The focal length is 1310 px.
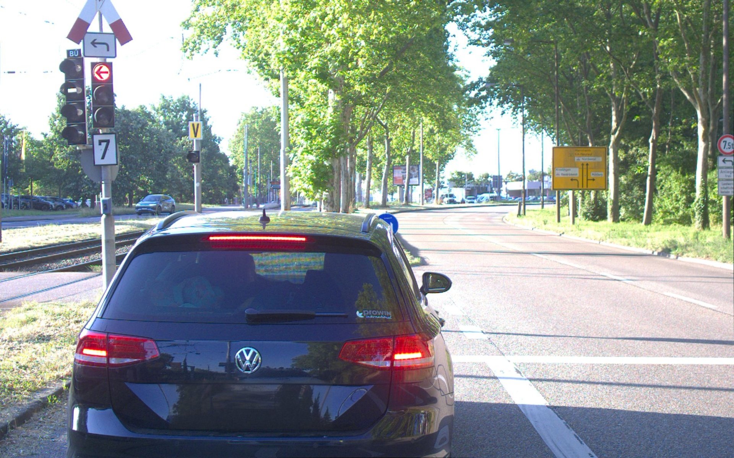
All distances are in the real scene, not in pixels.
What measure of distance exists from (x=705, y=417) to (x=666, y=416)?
0.33 meters

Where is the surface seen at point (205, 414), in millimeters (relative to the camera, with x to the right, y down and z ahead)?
(-658, 780, 5410)

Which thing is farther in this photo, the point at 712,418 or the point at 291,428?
the point at 712,418

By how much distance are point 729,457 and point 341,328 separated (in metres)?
3.57

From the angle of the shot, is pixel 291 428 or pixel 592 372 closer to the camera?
pixel 291 428

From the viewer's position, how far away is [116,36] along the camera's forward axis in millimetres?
16096

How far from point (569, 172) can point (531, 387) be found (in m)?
58.2

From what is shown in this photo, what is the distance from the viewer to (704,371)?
1190 centimetres

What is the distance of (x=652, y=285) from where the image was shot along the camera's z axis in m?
24.2

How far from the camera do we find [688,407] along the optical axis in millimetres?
9800

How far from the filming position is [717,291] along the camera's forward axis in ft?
75.7

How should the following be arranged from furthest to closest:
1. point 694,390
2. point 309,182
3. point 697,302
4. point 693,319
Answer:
point 309,182, point 697,302, point 693,319, point 694,390

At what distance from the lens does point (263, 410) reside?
5444 mm

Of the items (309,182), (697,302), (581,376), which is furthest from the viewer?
(309,182)

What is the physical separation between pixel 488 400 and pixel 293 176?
110 ft

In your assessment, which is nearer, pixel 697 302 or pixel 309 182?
pixel 697 302

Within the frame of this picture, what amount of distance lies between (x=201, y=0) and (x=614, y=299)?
148ft

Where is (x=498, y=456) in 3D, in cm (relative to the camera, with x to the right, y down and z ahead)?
(80, 139, 788)

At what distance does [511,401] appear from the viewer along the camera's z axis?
998 cm

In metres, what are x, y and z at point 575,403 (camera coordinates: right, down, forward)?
(1.60, 1.35, 9.93)

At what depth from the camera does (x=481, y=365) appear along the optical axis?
12045 millimetres

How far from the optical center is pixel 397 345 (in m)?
5.48

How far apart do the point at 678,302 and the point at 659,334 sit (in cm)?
527
